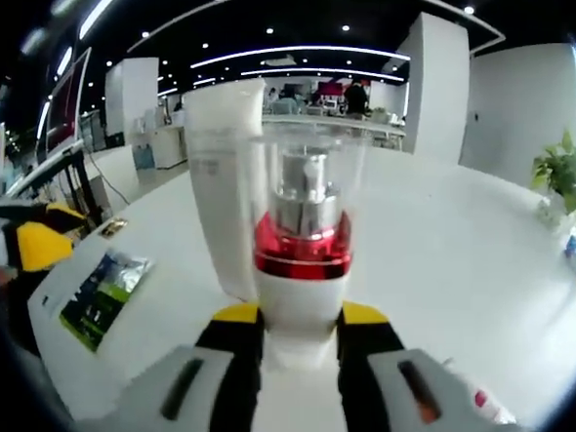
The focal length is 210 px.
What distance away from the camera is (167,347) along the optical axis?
0.442 feet

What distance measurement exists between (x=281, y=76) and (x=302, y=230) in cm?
607.7

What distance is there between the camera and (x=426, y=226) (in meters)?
0.299

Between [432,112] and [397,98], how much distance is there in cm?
318.7

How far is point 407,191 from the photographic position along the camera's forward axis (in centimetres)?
43.0

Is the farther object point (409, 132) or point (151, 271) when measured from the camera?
point (409, 132)

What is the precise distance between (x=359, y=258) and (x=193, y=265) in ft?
0.689

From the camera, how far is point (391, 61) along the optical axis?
11.822ft

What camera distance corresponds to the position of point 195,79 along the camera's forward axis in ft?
15.341

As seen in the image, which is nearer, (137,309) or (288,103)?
(137,309)

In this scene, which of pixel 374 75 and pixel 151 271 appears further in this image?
pixel 374 75

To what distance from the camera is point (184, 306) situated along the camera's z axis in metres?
0.179

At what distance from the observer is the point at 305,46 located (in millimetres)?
3532

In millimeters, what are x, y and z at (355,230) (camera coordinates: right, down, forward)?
(103, 22, 298)

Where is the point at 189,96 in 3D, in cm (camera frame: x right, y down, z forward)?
(-5.9, -7.0, 9.5)

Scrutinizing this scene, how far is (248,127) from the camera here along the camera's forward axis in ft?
0.301

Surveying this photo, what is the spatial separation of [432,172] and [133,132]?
474.2 cm
